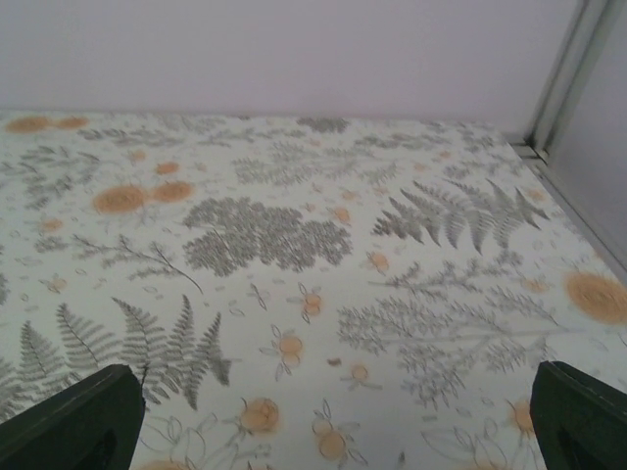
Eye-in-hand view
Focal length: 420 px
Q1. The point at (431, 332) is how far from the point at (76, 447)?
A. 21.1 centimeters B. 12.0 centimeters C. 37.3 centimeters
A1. A

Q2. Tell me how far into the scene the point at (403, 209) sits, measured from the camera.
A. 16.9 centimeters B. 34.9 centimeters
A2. B

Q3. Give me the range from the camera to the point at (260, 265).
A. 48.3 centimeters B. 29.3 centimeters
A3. B

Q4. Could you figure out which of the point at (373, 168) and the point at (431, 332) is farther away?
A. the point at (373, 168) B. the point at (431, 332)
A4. A

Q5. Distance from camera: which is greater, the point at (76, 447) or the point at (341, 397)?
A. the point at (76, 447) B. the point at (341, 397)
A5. B

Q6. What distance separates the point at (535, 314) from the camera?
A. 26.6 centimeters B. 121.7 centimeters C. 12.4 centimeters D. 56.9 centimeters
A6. A

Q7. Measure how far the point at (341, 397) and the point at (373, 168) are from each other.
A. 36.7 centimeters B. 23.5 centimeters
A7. B

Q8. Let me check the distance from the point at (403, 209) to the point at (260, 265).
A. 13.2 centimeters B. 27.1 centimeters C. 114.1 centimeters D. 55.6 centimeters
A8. A

